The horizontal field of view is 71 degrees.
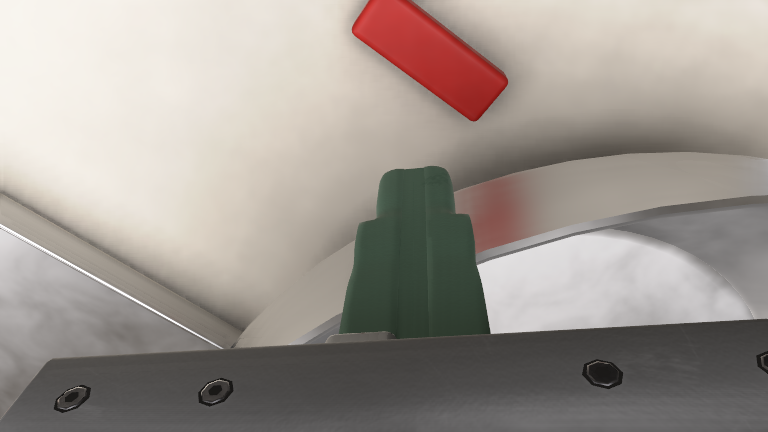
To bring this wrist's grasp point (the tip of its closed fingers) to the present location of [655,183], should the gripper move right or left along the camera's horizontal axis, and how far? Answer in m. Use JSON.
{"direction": "right", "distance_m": 0.083}

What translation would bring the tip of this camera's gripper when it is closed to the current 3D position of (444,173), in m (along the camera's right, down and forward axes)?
(0.007, -0.006, -0.011)

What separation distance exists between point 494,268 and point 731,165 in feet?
0.606

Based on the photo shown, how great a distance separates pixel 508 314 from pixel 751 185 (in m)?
0.232

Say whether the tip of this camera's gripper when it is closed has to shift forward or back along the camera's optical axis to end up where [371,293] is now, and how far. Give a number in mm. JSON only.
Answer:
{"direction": "back", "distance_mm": 56}

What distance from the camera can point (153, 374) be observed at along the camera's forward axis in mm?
77

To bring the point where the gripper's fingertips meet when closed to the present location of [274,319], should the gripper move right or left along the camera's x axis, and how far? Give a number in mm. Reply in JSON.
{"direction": "left", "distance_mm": 55}

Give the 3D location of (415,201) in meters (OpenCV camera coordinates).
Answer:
(0.008, -0.004, 0.140)

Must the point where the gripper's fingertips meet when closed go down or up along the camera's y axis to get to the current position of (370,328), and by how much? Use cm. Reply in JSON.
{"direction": "down", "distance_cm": 2.6}

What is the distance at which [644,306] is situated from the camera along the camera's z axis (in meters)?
0.388

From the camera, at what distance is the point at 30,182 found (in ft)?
1.221

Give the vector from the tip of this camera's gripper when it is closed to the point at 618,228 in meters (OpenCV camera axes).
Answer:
(0.145, 0.014, 0.194)

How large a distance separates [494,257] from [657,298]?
0.902 ft

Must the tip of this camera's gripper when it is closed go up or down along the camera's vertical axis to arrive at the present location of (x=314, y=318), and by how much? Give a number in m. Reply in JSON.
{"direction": "down", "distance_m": 0.041}

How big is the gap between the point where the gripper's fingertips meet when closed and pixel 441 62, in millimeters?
160

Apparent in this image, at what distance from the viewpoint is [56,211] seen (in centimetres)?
38.3

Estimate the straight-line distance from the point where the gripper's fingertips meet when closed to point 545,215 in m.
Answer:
0.046

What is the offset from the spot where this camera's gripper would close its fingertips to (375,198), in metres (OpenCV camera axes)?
(-0.016, -0.006, 0.203)

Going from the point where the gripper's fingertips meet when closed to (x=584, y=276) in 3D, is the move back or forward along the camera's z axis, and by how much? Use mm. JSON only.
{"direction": "forward", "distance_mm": 213}

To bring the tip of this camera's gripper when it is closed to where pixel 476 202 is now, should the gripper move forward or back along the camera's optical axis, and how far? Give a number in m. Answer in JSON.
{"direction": "forward", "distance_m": 0.053}
